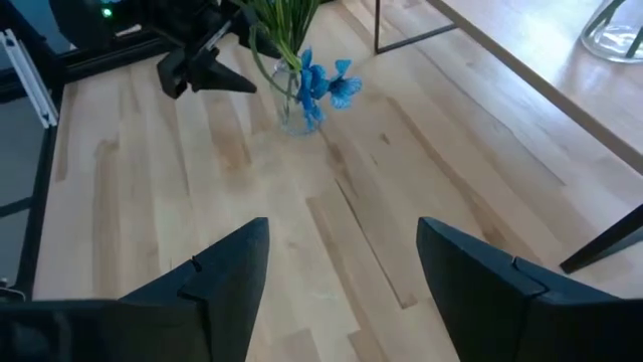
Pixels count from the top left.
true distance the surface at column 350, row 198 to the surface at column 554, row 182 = 23.0 centimetres.
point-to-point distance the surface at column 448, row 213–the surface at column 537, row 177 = 11.5 centimetres.
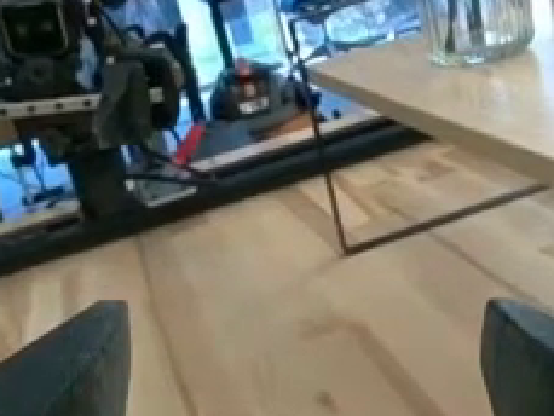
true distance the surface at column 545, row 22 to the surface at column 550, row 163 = 23.6 centimetres.
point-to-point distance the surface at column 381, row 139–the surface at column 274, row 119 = 206.6 centimetres.
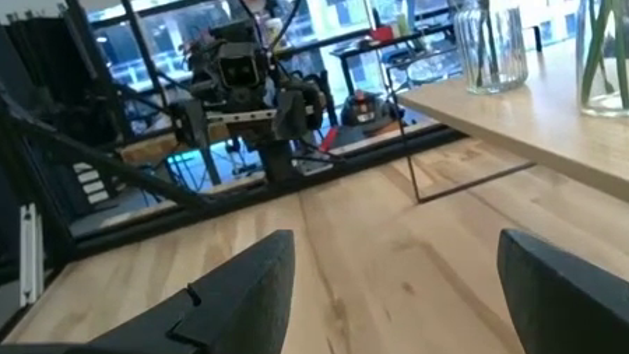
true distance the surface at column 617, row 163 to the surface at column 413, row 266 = 26.2 centimetres.
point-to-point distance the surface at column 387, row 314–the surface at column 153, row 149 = 144.4 centimetres.
